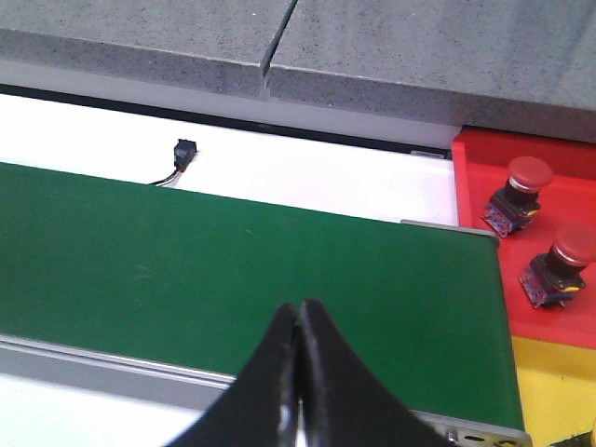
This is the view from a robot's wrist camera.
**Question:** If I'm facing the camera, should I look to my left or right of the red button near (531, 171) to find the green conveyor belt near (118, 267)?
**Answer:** Right

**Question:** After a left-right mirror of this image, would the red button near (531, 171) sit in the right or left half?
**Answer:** Left

